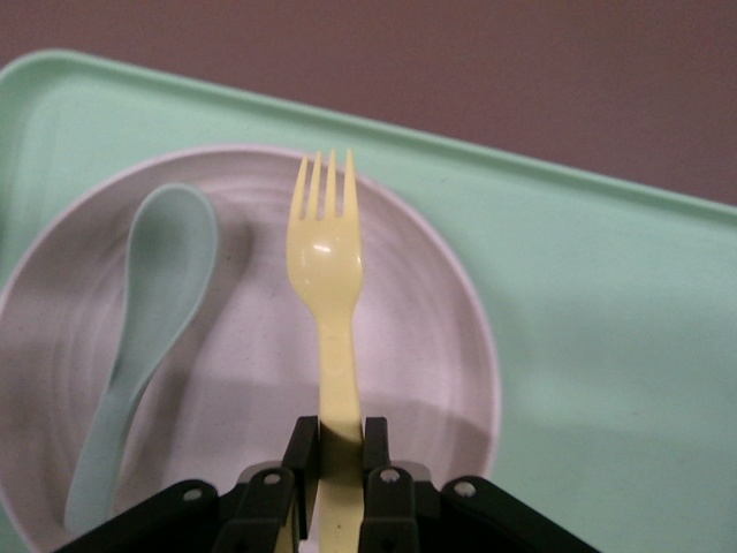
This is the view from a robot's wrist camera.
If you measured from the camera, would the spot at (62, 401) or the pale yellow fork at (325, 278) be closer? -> Between the spot at (62, 401) and the pale yellow fork at (325, 278), the one that comes first in depth is the pale yellow fork at (325, 278).
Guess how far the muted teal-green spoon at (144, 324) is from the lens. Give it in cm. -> Looking through the camera, the muted teal-green spoon at (144, 324) is about 17.1 centimeters away.
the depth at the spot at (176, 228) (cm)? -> The photo places the spot at (176, 228) at a depth of 17.0 centimeters.
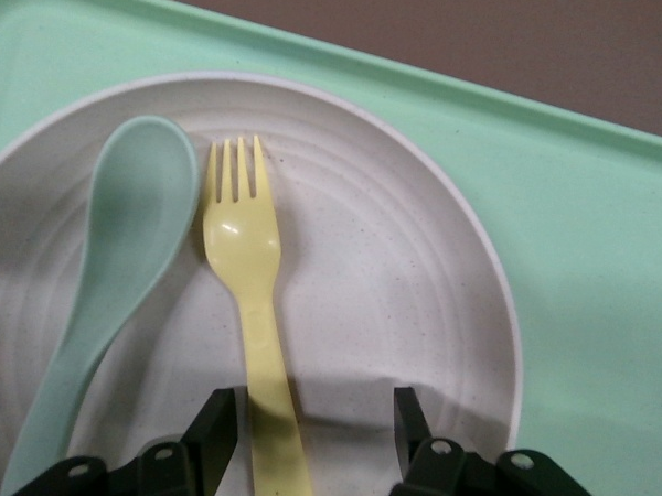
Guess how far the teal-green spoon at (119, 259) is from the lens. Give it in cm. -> Looking through the camera, the teal-green spoon at (119, 259) is about 14.2 centimeters away.
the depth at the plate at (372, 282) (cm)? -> The photo places the plate at (372, 282) at a depth of 15.7 centimeters.
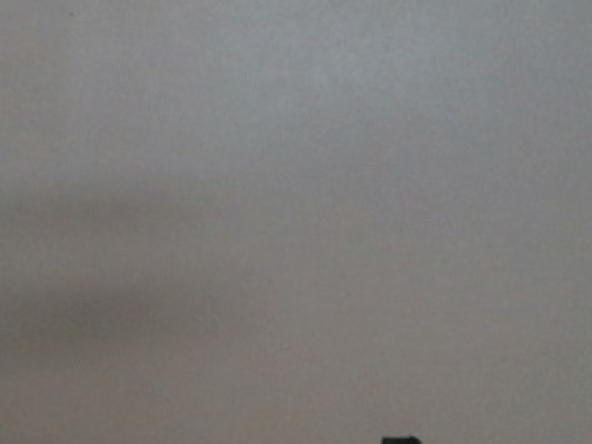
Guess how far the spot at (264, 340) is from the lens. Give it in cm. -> Looking through the camera, the spot at (264, 340) is about 61.5 centimeters away.
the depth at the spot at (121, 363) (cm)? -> The photo places the spot at (121, 363) at a depth of 60.3 centimeters.
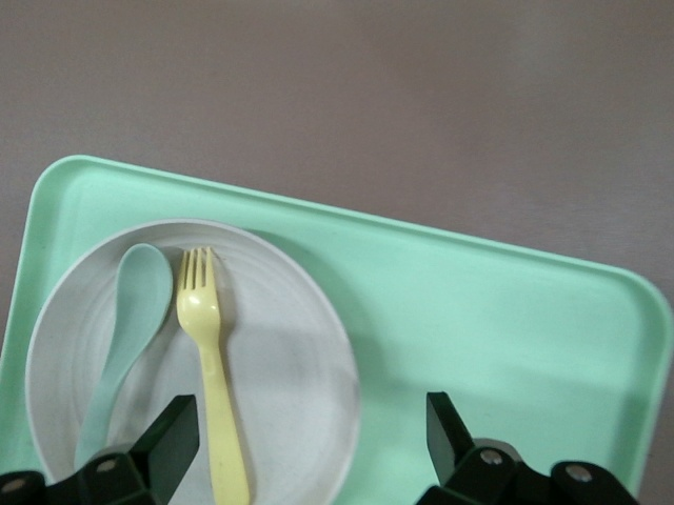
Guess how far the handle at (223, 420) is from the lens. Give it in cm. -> Looking through the camera, the handle at (223, 420) is about 23.7 centimeters away.
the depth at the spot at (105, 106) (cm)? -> The photo places the spot at (105, 106) at a depth of 26.4 centimeters.
